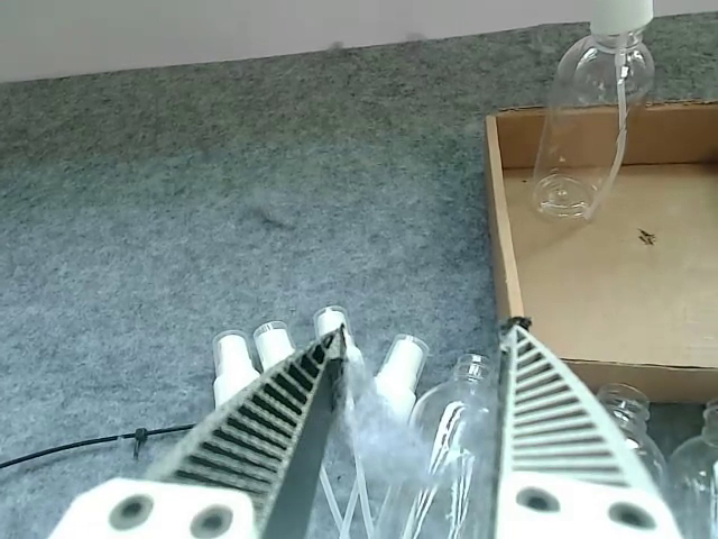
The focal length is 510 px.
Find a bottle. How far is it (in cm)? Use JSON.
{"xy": [607, 67], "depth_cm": 21.7}
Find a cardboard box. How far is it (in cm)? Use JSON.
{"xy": [622, 305], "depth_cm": 24.8}
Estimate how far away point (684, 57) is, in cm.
36.0
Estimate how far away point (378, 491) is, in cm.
20.8
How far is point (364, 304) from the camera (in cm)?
26.5
